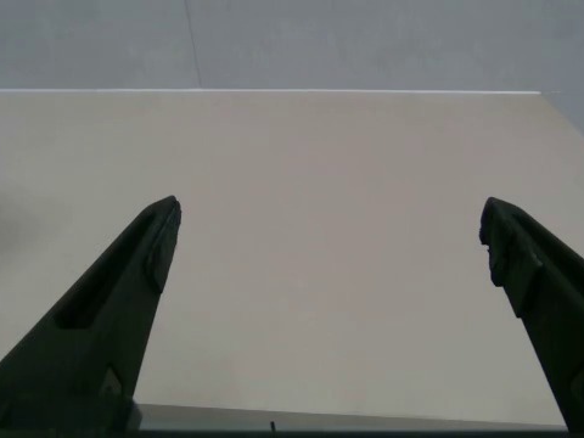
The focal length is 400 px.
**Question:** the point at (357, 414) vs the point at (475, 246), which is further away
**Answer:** The point at (475, 246) is farther.

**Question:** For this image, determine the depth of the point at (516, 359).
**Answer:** 31.4cm, roughly.

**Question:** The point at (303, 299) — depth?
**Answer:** I'd estimate 36.2cm.

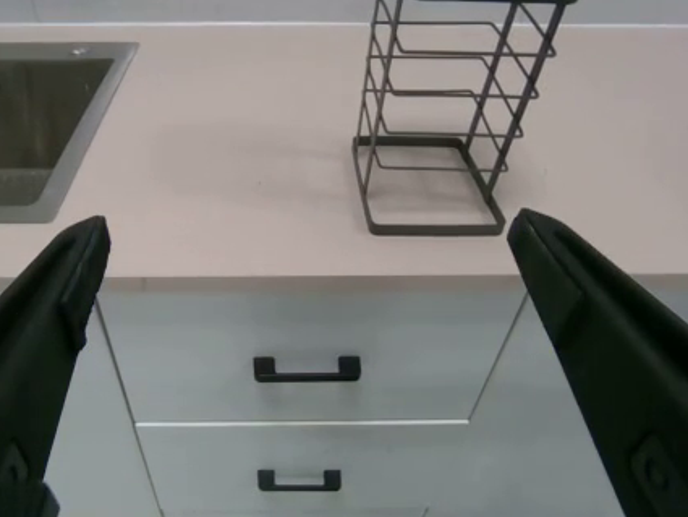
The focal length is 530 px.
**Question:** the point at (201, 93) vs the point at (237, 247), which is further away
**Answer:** The point at (201, 93) is farther.

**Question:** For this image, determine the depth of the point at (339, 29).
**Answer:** 82.3cm, roughly.

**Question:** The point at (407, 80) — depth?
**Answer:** I'd estimate 69.2cm.

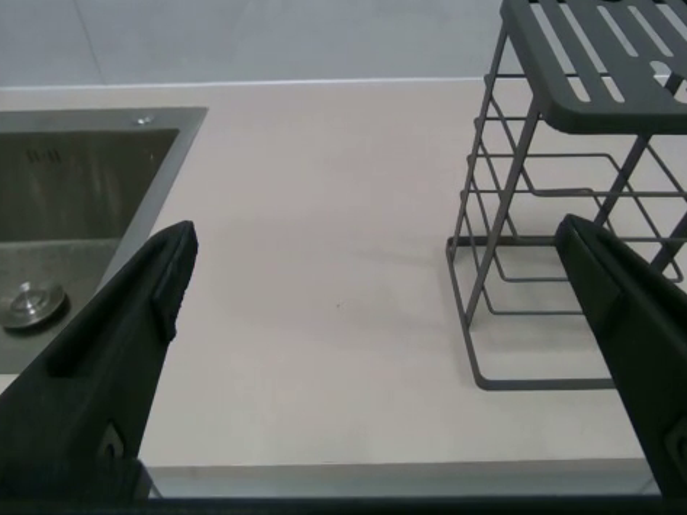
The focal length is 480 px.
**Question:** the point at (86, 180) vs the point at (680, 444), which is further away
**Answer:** The point at (86, 180) is farther.

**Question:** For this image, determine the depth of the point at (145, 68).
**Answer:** 68.6cm, roughly.

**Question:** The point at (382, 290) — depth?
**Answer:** I'd estimate 38.0cm.

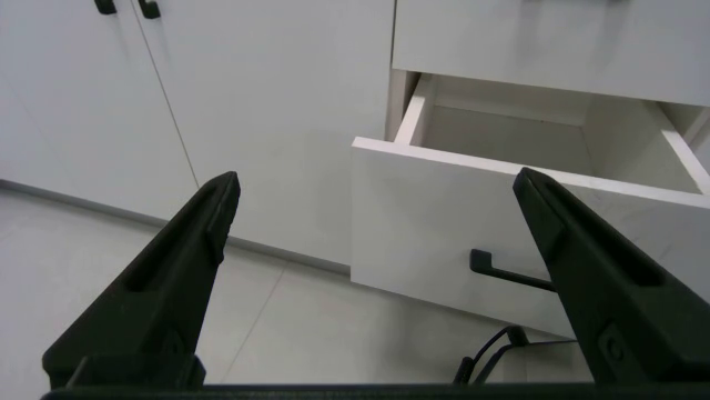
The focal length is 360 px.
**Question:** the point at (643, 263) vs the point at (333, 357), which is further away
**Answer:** The point at (333, 357) is farther.

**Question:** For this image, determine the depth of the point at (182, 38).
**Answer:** 52.7cm, roughly.

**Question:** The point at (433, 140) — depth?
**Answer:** I'd estimate 62.8cm.

